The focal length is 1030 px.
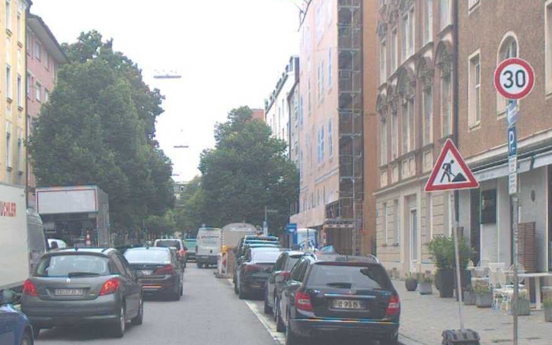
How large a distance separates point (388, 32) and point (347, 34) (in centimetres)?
829

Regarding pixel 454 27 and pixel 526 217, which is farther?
pixel 454 27

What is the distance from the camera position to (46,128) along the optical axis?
60.9 metres

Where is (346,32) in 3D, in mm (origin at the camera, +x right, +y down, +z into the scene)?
(3939, -7504, 58493)

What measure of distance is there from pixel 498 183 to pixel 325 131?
90.7ft

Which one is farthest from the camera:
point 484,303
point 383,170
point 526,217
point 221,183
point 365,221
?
point 221,183

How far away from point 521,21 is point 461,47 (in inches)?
241

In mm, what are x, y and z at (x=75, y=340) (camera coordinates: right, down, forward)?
(-3325, 2652, 16903)

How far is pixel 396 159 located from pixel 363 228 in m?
9.05

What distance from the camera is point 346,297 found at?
15323 millimetres

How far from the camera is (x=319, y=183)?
195 ft

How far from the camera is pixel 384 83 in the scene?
46.7 meters

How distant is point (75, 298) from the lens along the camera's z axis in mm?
16688

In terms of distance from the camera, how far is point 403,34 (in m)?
41.6

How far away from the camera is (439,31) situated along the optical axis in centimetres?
3578

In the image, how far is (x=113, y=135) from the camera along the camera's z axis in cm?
6399

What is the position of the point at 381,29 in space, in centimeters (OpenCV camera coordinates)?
(474, -608, 4661)

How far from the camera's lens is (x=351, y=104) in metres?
56.0

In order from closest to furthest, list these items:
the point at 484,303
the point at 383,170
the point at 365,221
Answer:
the point at 484,303
the point at 383,170
the point at 365,221

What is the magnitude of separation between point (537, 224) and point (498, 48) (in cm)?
574

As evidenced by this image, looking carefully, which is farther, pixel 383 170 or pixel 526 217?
pixel 383 170

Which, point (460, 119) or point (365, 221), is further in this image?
point (365, 221)

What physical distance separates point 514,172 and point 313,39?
37.0 metres
